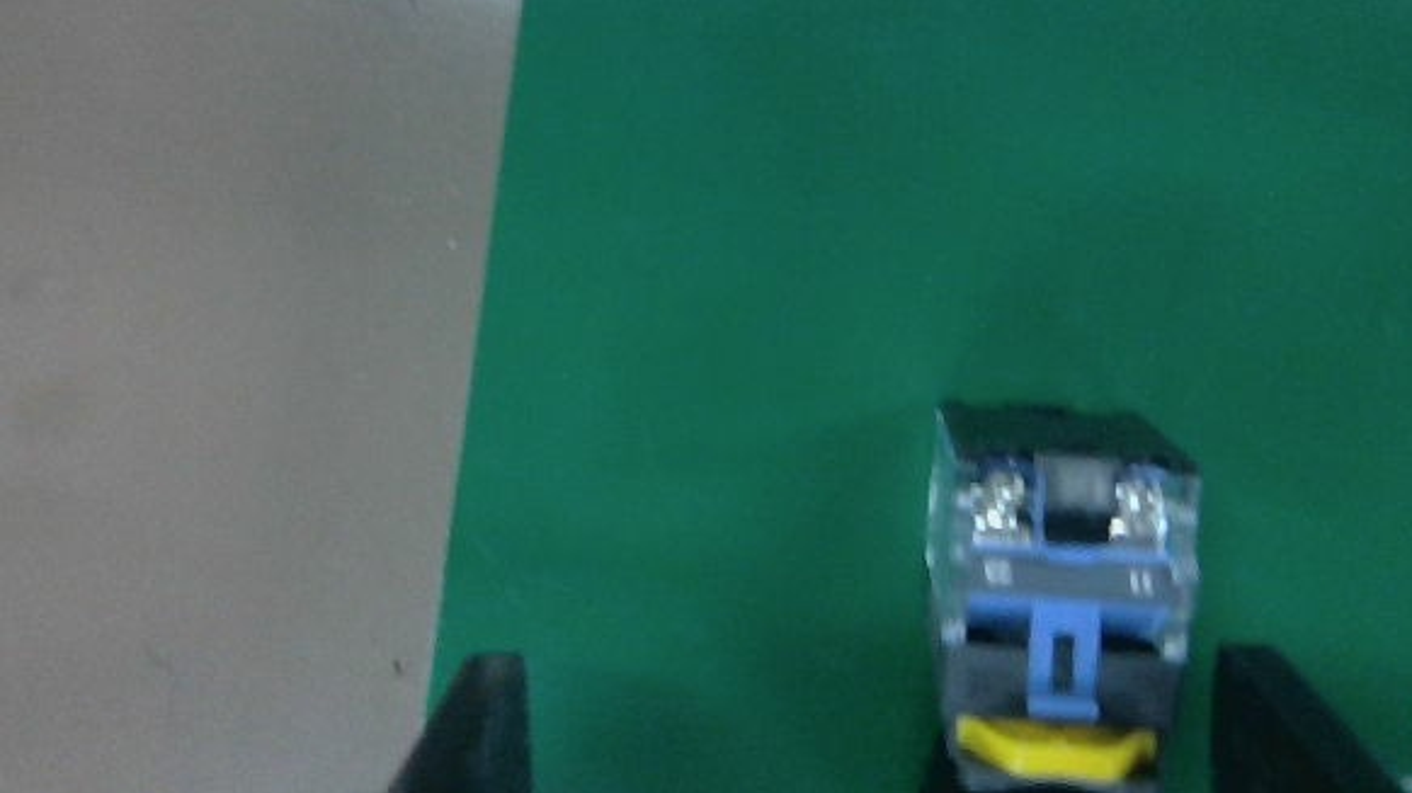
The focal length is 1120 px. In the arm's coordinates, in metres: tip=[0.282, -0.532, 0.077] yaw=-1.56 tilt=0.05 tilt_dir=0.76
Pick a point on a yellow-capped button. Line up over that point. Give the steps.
Yellow-capped button: pixel (1027, 748)
Going straight down, the gripper lands at: (865, 665)
Offset right in the image ≈ 0.019 m
Offset up in the image ≈ 0.000 m
Image right, in the arm's axes = (cos(yaw), sin(yaw)) = (cos(-1.56), sin(-1.56)) = (0.011, -1.000)
Image up, in the arm's axes = (-sin(yaw), cos(yaw)) = (1.000, 0.011)
Move = offset right * image right + offset up * image up = 0.019 * (0.011, -1.000) + 0.000 * (1.000, 0.011) = (0.000, -0.019) m
New position = tip + move = (0.282, -0.532) + (0.000, -0.019) = (0.282, -0.551) m
Distance to move = sqrt(0.000^2 + (-0.019)^2) = 0.019 m
Lined up before moving (within 0.02 m)? 0.019 < 0.02, so yes
